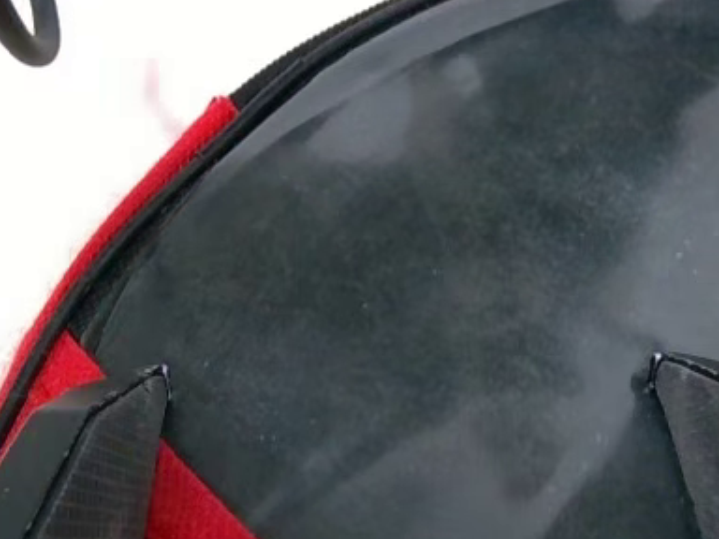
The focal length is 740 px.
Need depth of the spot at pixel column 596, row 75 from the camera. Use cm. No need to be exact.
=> ~14 centimeters
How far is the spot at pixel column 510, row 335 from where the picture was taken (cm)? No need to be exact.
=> ~11 centimeters
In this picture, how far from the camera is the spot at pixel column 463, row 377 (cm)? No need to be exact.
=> ~11 centimeters
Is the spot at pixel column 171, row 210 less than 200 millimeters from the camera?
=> yes
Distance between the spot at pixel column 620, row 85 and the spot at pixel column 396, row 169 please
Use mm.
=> ~45 millimeters
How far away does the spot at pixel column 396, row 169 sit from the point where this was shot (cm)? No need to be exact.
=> ~12 centimeters
